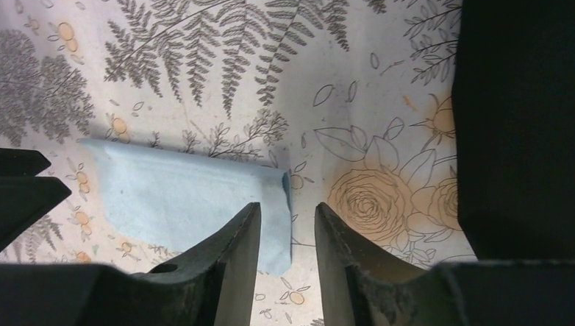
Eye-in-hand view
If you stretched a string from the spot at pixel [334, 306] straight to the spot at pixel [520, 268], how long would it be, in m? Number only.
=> 0.062
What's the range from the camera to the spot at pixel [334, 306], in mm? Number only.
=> 86
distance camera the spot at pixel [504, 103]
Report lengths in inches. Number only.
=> 4.6
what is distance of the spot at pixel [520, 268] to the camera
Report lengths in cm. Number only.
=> 3.3
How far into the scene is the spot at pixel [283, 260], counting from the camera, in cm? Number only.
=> 18.3
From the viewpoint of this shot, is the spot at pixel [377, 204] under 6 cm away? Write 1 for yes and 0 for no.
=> 0
